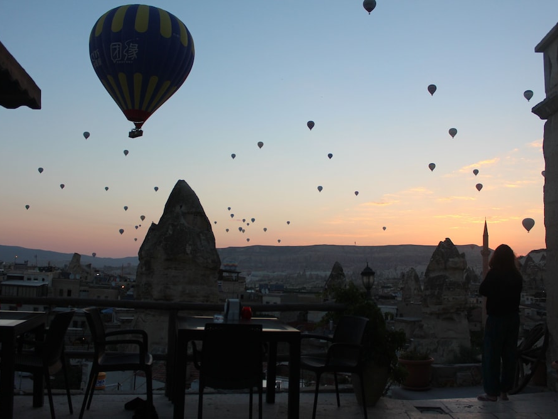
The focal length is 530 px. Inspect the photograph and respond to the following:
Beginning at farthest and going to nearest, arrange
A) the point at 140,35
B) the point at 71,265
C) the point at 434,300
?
the point at 71,265
the point at 434,300
the point at 140,35

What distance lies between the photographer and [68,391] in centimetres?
379

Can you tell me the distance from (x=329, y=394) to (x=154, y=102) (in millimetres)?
7510

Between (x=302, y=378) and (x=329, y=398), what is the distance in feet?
15.1

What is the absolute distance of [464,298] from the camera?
11.8 metres

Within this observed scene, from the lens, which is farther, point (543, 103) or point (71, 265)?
point (71, 265)

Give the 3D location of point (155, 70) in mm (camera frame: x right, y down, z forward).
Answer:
(-2304, -2608, 9972)

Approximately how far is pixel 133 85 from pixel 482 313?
2570 centimetres

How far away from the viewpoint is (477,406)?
4.27 meters

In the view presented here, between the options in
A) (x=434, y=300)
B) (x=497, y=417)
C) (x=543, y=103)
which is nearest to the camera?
(x=497, y=417)

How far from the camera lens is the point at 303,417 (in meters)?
3.97

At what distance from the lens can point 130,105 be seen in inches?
403

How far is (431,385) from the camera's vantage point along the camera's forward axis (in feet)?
21.6

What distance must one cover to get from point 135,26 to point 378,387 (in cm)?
811

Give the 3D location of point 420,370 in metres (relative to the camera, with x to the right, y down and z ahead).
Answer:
(1.61, 1.84, 6.09)

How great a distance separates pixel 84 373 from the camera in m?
15.0

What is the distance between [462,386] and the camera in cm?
675

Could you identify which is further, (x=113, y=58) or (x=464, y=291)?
(x=464, y=291)

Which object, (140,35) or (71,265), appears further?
(71,265)

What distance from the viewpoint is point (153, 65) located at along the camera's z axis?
9.92 m

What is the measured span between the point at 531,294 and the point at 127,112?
34.5 meters

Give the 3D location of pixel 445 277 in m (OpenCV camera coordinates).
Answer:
(3.72, 1.52, 11.97)

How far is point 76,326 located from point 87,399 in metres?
27.8
